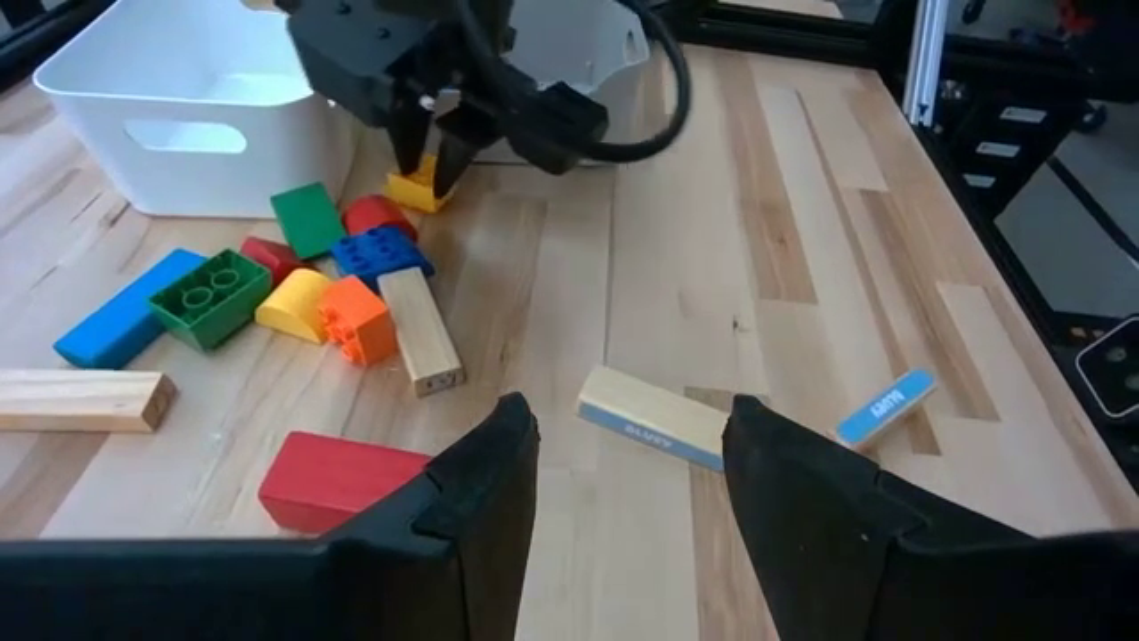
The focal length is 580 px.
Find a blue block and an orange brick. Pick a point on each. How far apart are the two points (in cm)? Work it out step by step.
Blue block: at (116, 332), depth ≈ 27.3 cm
Orange brick: at (353, 312), depth ≈ 27.7 cm
Difference in the image plane ≈ 11.3 cm
Depth difference = 27.7 - 27.3 = 0.4 cm
Total distance = √(difference in the image plane² + depth difference²) = √(11.3² + 0.4²) = 11.3 cm
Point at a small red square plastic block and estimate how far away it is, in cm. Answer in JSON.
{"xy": [333, 474], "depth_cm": 22.3}
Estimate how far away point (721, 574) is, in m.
0.243
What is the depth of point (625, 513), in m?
0.256
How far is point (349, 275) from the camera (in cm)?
31.4
